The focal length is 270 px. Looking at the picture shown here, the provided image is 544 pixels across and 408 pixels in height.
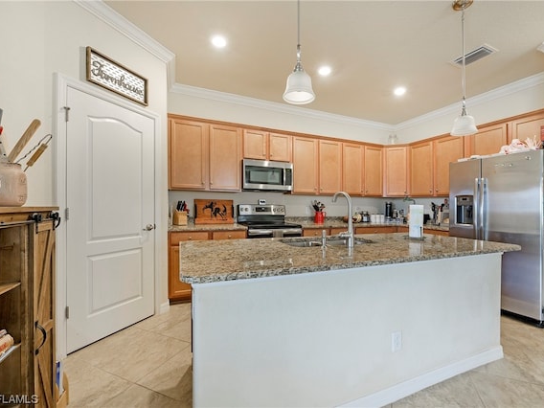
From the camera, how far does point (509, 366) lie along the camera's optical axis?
6.16 ft

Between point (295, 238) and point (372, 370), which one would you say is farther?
point (295, 238)

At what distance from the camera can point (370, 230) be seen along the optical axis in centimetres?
423

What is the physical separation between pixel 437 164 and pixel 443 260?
289 cm

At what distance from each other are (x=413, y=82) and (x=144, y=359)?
4076mm

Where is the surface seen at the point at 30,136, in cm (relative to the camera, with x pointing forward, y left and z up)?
(122, 105, 30)

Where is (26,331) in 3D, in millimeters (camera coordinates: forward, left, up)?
(1155, 1012, -528)

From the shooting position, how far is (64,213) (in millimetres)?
2131

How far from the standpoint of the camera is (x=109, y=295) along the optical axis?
245cm

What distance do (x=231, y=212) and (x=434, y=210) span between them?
10.7 ft

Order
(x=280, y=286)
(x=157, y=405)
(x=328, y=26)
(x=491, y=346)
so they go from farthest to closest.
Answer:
(x=328, y=26) > (x=491, y=346) > (x=157, y=405) > (x=280, y=286)

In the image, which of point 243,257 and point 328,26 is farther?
point 328,26

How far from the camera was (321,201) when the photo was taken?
4.60m

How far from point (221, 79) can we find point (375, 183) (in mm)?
3012

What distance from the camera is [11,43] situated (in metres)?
1.74

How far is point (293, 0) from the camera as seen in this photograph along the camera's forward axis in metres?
2.07

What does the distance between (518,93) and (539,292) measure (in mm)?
2479

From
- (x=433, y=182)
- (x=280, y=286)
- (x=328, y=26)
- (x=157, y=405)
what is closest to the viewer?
(x=280, y=286)

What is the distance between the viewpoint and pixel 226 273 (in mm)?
1134

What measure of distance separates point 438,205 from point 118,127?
455cm

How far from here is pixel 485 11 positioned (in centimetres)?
212

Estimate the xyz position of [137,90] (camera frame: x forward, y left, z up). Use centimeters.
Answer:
(268, 130, 111)
